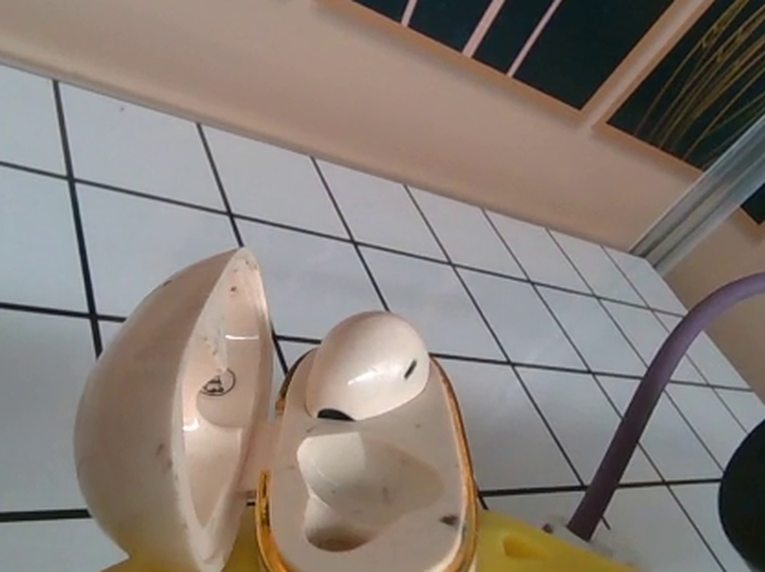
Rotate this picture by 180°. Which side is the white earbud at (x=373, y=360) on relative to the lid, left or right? left
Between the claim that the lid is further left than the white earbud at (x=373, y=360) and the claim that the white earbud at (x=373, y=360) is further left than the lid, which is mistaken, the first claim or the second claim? the second claim
